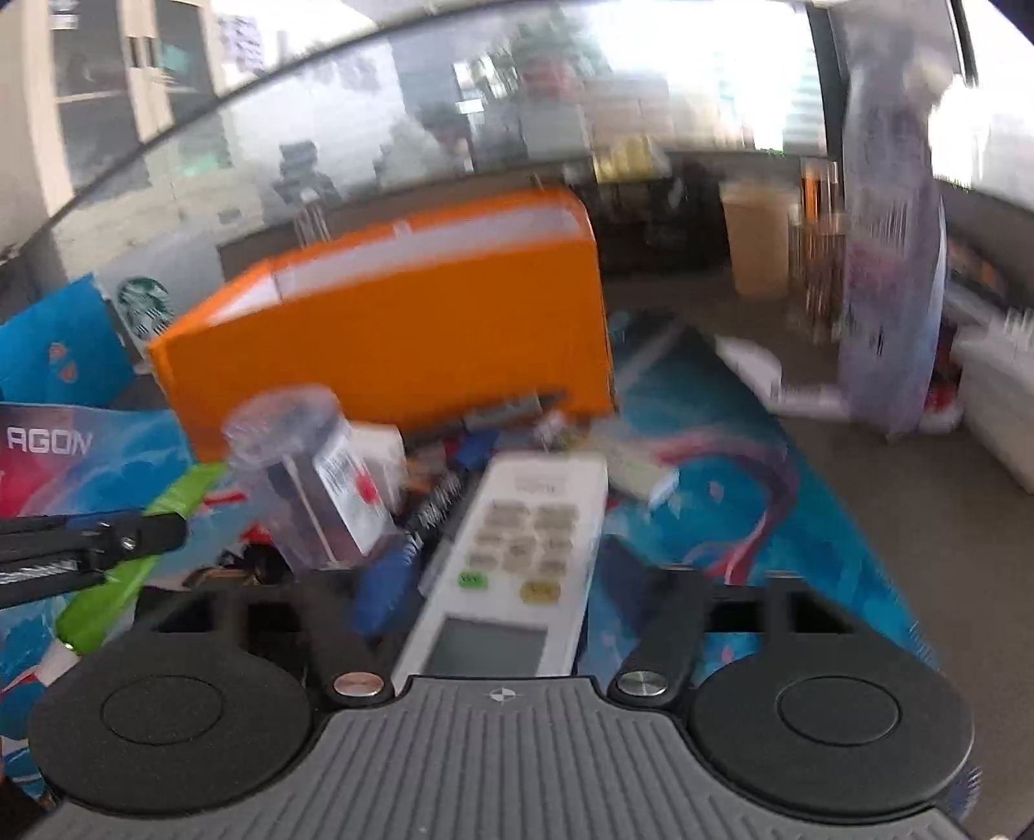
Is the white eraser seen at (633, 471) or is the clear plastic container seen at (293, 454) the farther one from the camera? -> The white eraser
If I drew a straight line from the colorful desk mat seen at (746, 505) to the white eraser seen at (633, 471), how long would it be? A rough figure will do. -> 6 centimeters
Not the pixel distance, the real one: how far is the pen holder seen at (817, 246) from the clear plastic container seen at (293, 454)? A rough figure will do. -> 35 centimeters
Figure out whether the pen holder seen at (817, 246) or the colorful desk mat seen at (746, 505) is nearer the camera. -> The colorful desk mat
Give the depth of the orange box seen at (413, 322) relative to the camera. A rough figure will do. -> 24 centimeters
